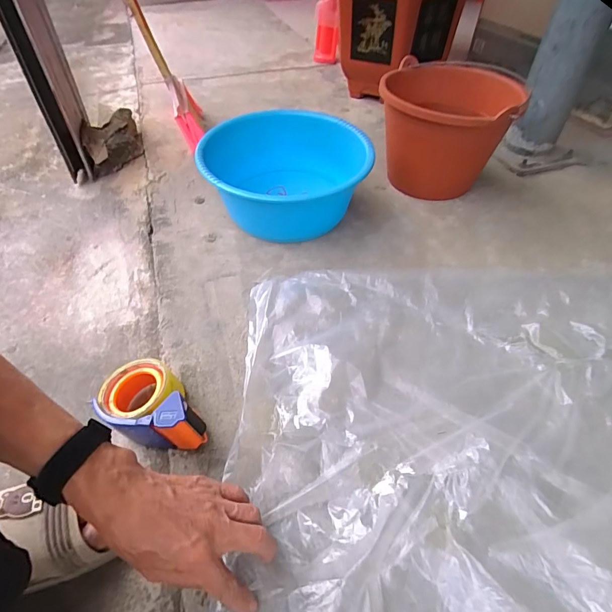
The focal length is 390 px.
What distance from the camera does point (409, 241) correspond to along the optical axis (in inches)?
28.55

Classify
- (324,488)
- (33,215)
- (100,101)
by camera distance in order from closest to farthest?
(324,488) < (33,215) < (100,101)

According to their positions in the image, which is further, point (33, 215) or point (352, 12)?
point (352, 12)

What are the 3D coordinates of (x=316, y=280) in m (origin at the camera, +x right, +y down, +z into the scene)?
(0.018, -0.041, 0.632)

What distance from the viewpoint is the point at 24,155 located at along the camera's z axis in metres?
1.01

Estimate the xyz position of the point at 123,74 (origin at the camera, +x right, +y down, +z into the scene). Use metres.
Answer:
(-0.666, -0.846, 1.417)

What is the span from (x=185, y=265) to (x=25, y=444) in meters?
0.42

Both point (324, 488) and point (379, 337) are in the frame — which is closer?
point (324, 488)

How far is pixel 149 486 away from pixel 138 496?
0.58 inches

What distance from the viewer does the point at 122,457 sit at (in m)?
0.34

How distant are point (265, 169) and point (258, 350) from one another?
47.1cm

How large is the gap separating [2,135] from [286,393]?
118.9cm

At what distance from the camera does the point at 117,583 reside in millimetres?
393

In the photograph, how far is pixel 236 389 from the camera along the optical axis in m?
0.53

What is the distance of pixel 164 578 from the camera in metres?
0.33

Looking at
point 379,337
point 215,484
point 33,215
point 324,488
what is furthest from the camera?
point 33,215

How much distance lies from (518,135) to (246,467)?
3.031 feet

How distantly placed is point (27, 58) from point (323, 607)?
0.98 m

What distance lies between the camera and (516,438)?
46.2 centimetres

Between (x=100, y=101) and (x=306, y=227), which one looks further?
(x=100, y=101)

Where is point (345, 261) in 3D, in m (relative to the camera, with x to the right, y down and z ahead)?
(0.071, -0.079, 0.697)

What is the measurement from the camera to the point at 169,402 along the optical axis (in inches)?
17.22

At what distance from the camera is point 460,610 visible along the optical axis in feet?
1.18
